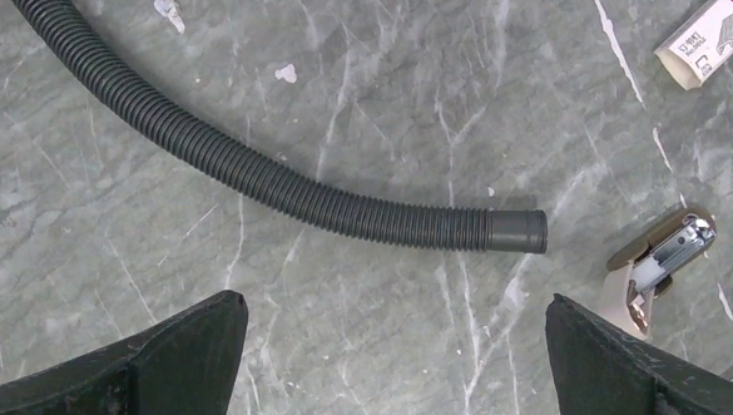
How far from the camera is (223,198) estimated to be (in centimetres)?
32.7

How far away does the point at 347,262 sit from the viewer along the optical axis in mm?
320

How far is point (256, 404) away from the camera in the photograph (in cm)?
32.5

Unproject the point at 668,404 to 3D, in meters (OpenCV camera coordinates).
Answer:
(0.043, 0.028, 0.072)

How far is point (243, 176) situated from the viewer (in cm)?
30.4

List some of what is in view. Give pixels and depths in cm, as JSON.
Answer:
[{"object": "black corrugated hose", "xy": [263, 174], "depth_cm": 30.4}, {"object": "small white staple box", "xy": [713, 34], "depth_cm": 27.9}]

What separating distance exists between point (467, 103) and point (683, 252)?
0.148 metres

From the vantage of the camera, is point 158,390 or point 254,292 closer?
point 158,390

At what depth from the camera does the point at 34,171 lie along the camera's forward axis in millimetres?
339

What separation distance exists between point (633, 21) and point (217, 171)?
250mm

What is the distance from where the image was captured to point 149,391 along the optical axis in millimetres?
98

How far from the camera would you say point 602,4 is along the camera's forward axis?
0.306 meters

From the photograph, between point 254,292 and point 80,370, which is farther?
point 254,292

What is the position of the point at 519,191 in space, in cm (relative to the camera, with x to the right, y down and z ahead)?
(9.0, -0.9, 31.0)

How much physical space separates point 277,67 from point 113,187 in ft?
0.395

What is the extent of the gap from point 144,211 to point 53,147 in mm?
66

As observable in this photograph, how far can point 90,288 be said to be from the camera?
0.335 meters
